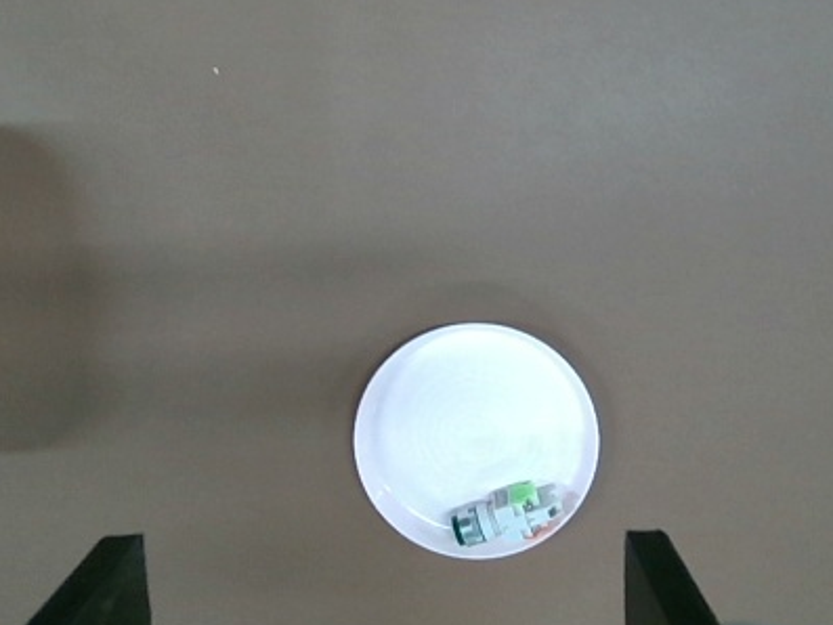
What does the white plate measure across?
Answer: 183 mm
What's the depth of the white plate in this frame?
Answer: 618 mm
